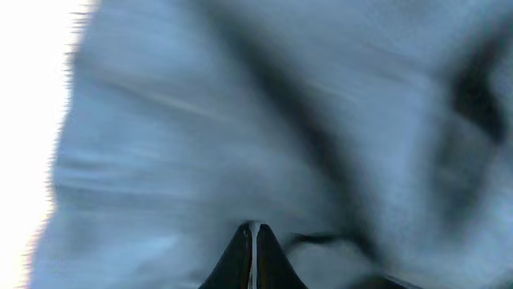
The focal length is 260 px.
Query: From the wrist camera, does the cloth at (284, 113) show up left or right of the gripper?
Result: Right.
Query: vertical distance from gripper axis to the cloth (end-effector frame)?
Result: Up 3.0 cm.
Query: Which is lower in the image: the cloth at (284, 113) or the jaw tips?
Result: The jaw tips.
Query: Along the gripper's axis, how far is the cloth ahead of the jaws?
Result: 5.1 cm.
